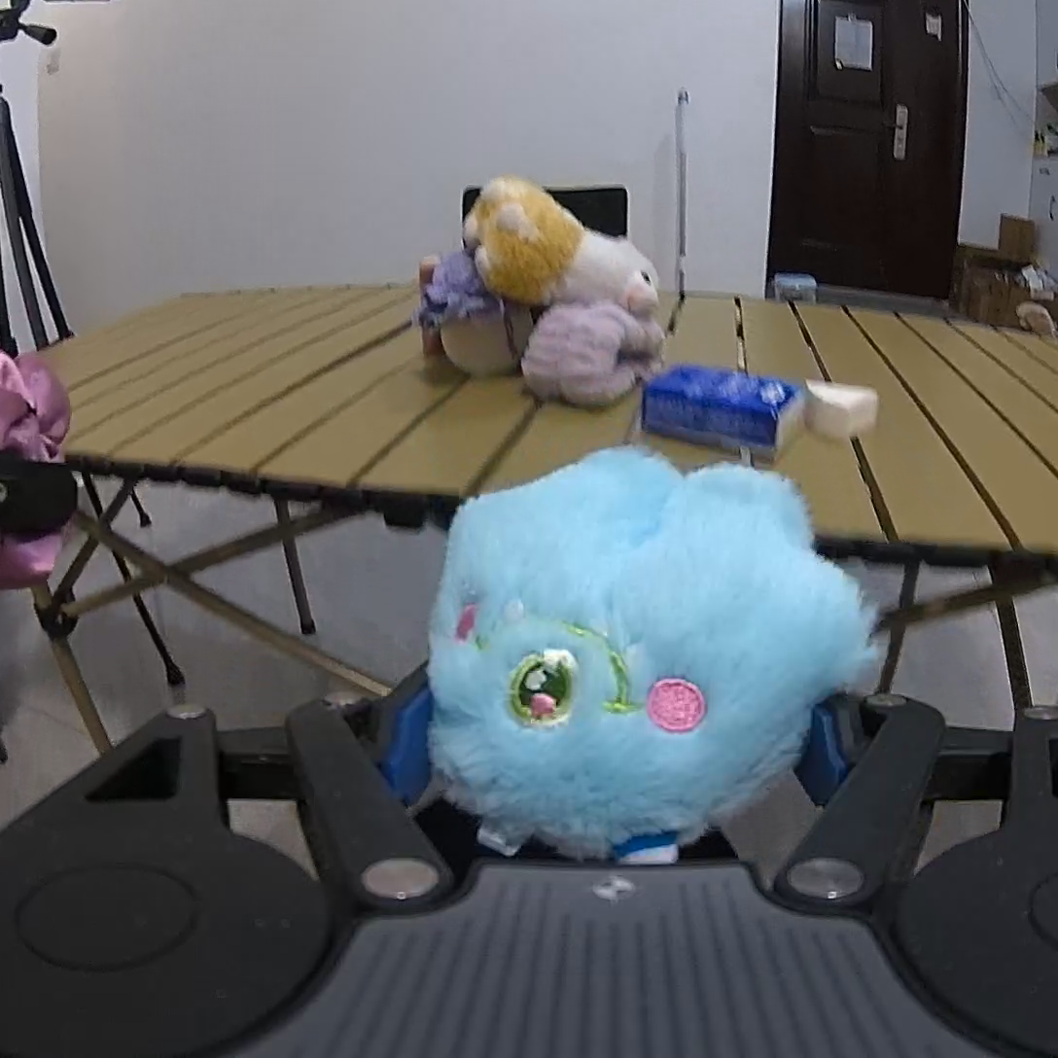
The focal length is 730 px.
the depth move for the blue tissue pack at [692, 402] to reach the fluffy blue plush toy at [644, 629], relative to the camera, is closer
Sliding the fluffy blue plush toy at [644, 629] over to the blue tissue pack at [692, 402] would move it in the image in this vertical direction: up.
